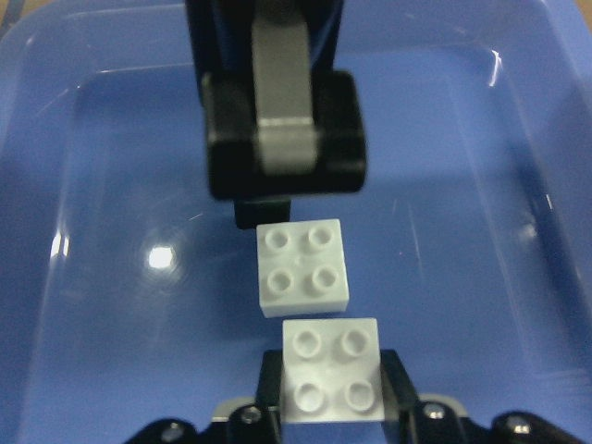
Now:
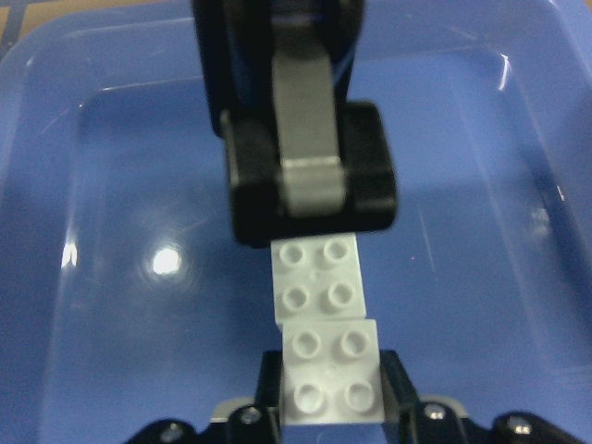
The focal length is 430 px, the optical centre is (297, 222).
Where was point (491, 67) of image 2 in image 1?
[483, 64]
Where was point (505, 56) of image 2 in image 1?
[496, 53]
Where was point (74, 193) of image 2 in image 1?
[68, 175]
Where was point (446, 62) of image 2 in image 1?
[440, 58]
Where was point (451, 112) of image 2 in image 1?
[444, 107]
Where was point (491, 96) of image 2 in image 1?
[482, 92]
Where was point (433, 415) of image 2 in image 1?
on the gripper
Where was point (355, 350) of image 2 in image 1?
moved
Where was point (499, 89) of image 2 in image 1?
[490, 85]
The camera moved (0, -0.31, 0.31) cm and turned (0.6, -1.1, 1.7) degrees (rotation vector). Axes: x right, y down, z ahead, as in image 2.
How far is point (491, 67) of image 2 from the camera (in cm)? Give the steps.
In image 1: (483, 64)
Lens distortion: small
Corrected for the turn = (483, 64) rotated by (-0.6, 1.1, -1.7) degrees = (487, 62)
Disparity in y = 62 − 67 = -5 px, too small to triangulate
Depth ≈ 21.5 cm
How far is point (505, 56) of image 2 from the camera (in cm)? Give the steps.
In image 1: (496, 53)
Lens distortion: small
Corrected for the turn = (496, 53) rotated by (-0.6, 1.1, -1.7) degrees = (500, 51)
Disparity in x = 500 − 505 = -5 px, too small to triangulate
Depth ≈ 21.6 cm
